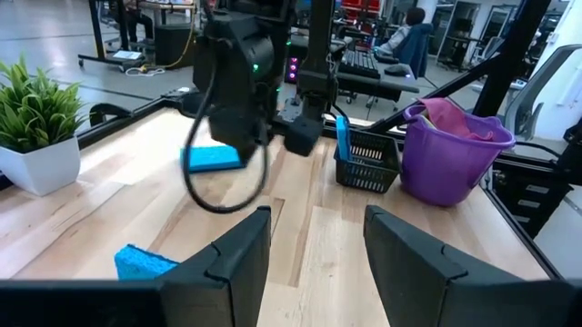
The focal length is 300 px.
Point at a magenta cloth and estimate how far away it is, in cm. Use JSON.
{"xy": [447, 119], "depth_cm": 50.8}
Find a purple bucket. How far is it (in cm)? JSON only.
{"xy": [447, 160], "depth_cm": 43.8}
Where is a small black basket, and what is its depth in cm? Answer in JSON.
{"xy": [368, 173], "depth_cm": 48.7}
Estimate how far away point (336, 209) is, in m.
0.450
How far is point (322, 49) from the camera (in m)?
0.569
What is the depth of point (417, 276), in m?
0.070
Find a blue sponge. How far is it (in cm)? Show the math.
Position in the image: (140, 264)
Edge pixels: (115, 262), (175, 262)
Apparent span = 175 - 115 = 60 px
Real span ≈ 5.0 cm
Depth = focal length · real span / apparent span = 300 · 5.0 / 60 = 25.0 cm
